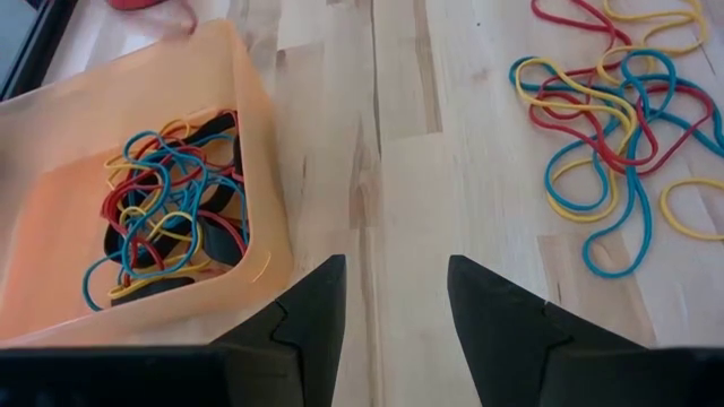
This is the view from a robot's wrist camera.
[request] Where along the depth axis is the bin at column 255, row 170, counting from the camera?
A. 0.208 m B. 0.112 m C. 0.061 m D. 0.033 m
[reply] A
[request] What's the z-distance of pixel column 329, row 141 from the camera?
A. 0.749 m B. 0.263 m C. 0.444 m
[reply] B
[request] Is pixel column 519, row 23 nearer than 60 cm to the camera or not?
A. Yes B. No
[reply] A
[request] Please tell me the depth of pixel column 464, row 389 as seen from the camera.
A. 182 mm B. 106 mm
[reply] A
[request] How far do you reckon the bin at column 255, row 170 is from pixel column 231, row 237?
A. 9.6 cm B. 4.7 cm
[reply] B
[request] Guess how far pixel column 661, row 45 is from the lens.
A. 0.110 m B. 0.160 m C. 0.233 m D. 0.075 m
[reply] C
